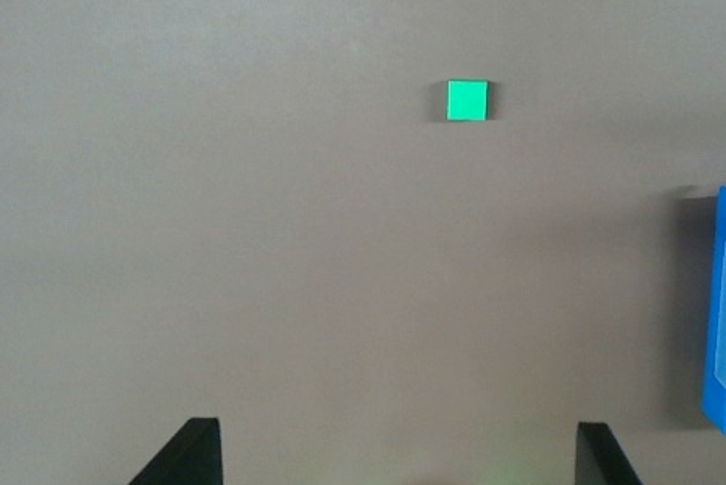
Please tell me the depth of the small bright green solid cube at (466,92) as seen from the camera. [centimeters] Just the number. 55.4
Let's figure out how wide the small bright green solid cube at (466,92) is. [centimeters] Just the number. 3.6
